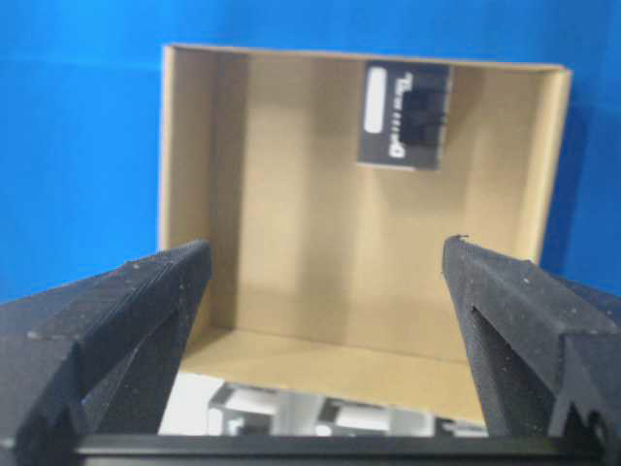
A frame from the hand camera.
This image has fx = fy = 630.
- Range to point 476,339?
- 5.3 in.
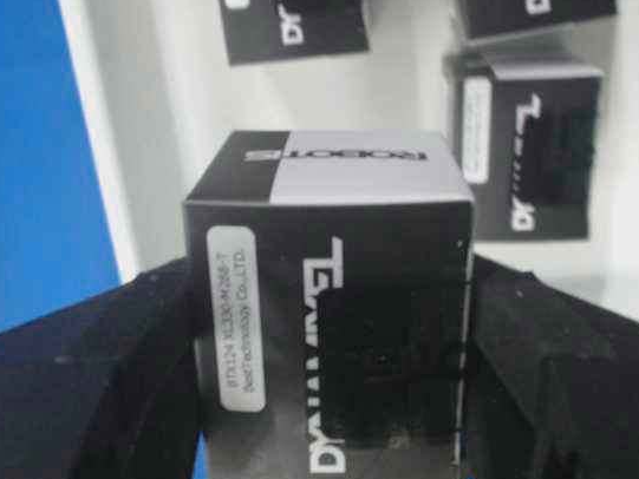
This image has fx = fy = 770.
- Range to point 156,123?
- 12.2 in.
